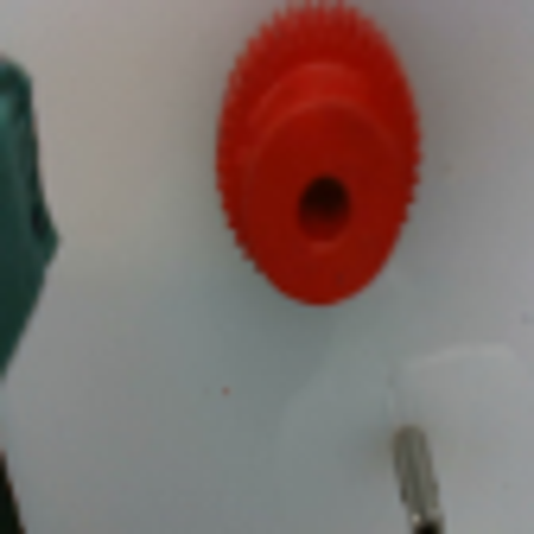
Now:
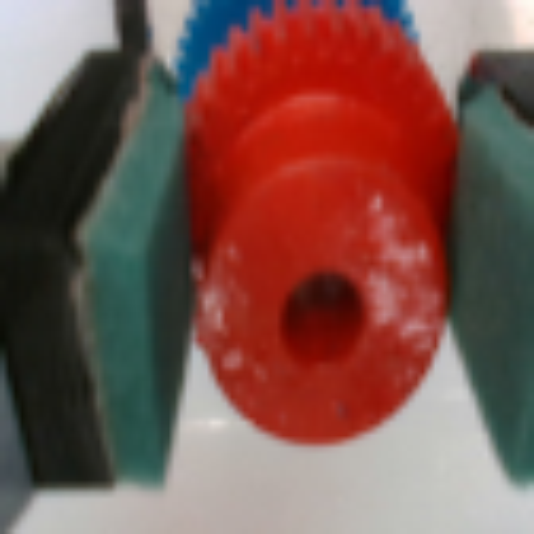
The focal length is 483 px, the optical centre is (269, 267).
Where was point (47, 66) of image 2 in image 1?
out of view
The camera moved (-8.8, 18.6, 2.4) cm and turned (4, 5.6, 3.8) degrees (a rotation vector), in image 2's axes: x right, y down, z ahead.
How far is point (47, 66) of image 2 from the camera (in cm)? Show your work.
Same point in image 1: out of view, so can't triangulate
Depth by eye ≈ 23.6 cm
